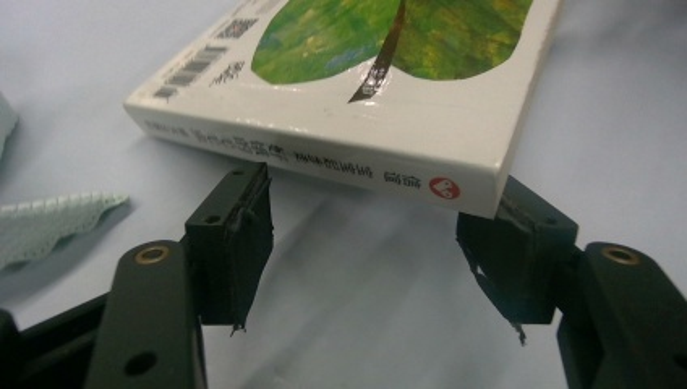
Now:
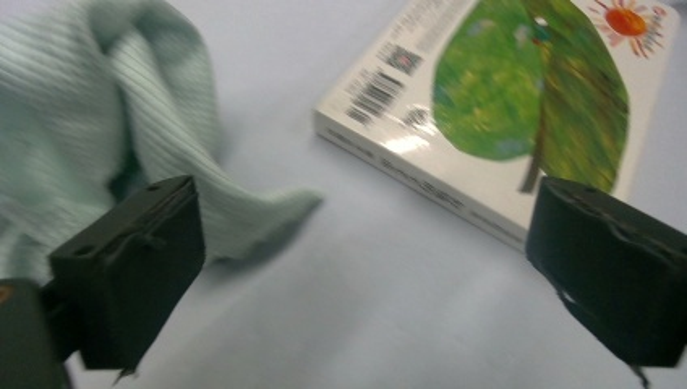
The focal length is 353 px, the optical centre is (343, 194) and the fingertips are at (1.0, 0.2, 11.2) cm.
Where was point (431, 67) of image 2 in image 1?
[268, 21]
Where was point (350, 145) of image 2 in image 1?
[167, 130]
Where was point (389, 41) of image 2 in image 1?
[228, 19]
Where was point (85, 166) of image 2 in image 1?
out of view
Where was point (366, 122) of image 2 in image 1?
[171, 96]
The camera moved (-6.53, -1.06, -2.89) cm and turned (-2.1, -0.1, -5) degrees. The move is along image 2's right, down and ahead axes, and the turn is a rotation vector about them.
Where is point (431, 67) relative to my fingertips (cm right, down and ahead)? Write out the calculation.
Match in image 1: (268, 21)
Lens distortion: small
Corrected for the turn = (268, 21) rotated by (2.1, 0.1, 5) degrees = (283, -1)
Shift in x = 283 − 431 = -148 px
Pixels from centre = 283 − 343 = -60 px
Depth = (focal length × move right − pixels from centre × move ahead) / shift = (353 × (-6.53) − (-60) × (-2.89)) / (-148) = (-2305.09 − 173.4) / (-148) = -2478.49 / (-148) = 16.7 cm
Right of the camera = (x − centre x) × depth / focal length = (431 − 343) × 16.7 / 353 = 4.2 cm
Down from the camera = (y − centre y) × depth / focal length = (67 − 194) × 16.7 / 353 = -6.0 cm
Offset = (right, down, depth) − fingertips = (4.2, -6.0, 16.7) − (1.0, 0.2, 11.2) = (3.2, -6.2, 5.5) cm
Would closing now pinch that exact spot? no
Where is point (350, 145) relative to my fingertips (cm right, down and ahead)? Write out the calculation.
Match in image 1: (167, 130)
Lens distortion: small
Corrected for the turn = (167, 130) rotated by (2.1, 0.1, 5) degrees = (173, 101)
Shift in x = 173 − 350 = -177 px
Pixels from centre = 173 − 343 = -170 px
Depth = (focal length × move right − pixels from centre × move ahead) / shift = (353 × (-6.53) − (-170) × (-2.89)) / (-177) = (-2305.09 − 491.3) / (-177) = -2796.39 / (-177) = 15.8 cm
Right of the camera = (x − centre x) × depth / focal length = (350 − 343) × 15.8 / 353 = 0.3 cm
Down from the camera = (y − centre y) × depth / focal length = (145 − 194) × 15.8 / 353 = -2.2 cm
Offset = (right, down, depth) − fingertips = (0.3, -2.2, 15.8) − (1.0, 0.2, 11.2) = (-0.7, -2.4, 4.6) cm
Would closing now pinch that exact spot? no
